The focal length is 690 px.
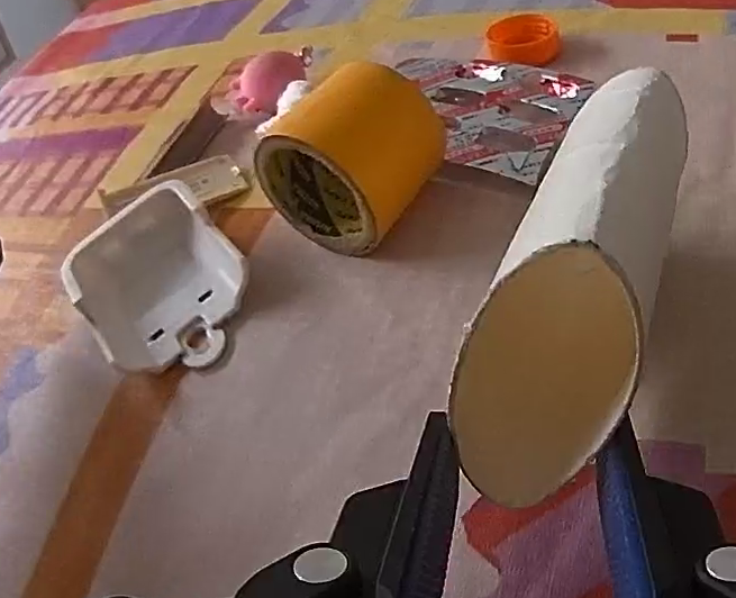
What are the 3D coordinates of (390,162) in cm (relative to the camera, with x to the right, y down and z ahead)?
(0.6, -3.8, 19.0)

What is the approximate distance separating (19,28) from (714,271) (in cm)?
174.5

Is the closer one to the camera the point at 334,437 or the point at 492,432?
the point at 492,432

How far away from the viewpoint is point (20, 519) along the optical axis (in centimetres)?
18.6

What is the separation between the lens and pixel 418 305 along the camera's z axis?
0.625 feet

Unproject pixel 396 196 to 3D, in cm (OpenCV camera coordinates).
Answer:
(0.8, -2.9, 19.5)

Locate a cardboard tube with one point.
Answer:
[598,236]

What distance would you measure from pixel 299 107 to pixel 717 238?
4.84 inches

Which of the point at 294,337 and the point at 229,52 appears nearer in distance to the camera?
the point at 294,337

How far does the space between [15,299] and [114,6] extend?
333 millimetres

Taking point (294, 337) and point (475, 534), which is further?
point (294, 337)

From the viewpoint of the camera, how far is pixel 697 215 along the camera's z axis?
0.18 m

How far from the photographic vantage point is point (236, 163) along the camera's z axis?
266 millimetres

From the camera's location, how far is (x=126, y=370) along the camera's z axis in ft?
0.66

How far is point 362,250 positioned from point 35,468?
0.413 feet

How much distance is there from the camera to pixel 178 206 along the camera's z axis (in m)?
0.23

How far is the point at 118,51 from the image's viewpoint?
16.40 inches

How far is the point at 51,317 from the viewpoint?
0.806 ft
